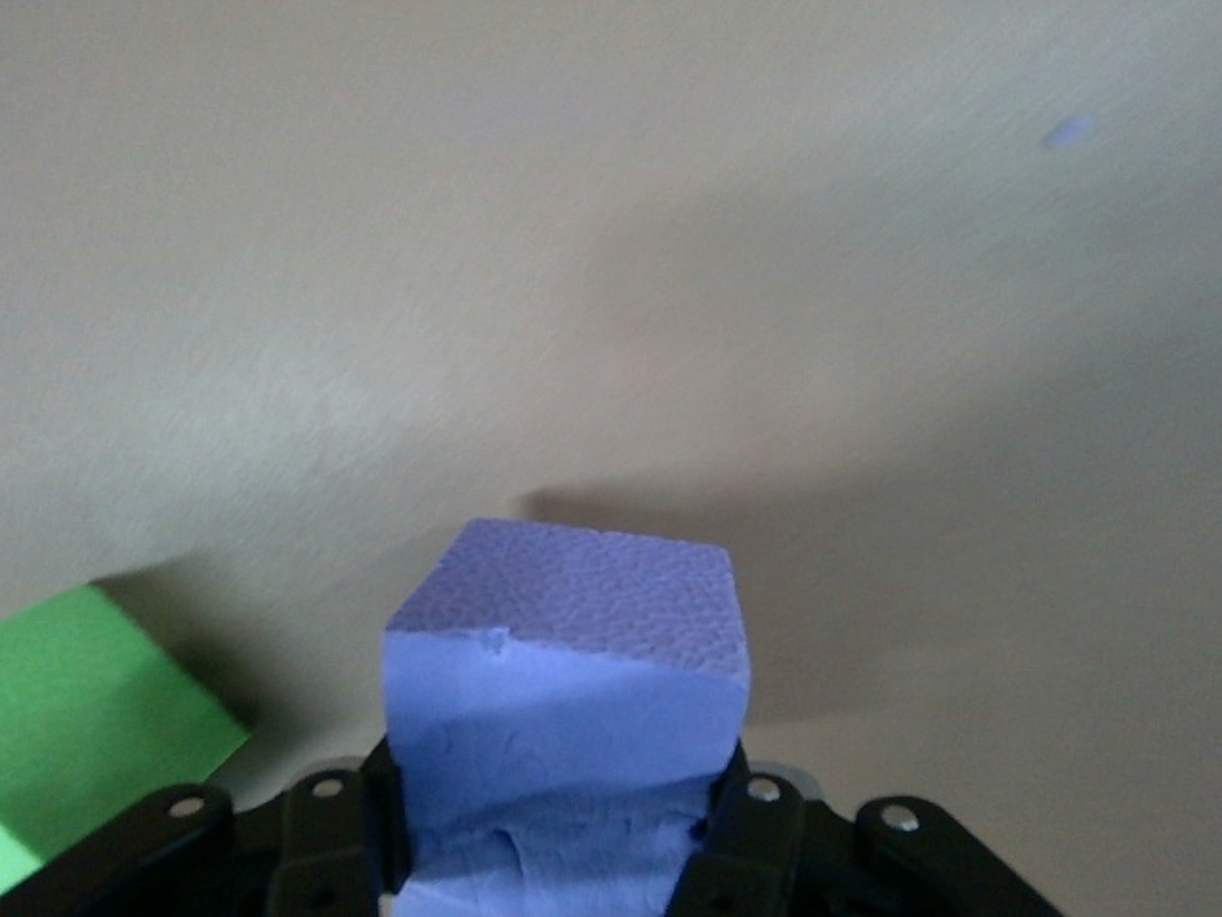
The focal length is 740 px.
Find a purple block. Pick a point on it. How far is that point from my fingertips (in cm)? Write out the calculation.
Where the fingertips would meet: pixel (570, 746), depth: about 16.4 cm
Purple block: pixel (566, 673), depth: about 11.1 cm
Forward = object depth - fingertip depth = 11.1 - 16.4 = -5.3 cm
Right of the fingertips: about 0.3 cm
Down from the fingertips: about -3.1 cm
Straight-line distance = sqrt(forward^2 + right^2 + down^2) = sqrt((-5.3)^2 + 0.3^2 + (-3.1)^2) = 6.1 cm
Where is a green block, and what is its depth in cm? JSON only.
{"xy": [107, 725], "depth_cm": 17.5}
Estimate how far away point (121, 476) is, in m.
0.192
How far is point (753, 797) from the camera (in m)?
0.114
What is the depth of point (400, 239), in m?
0.177
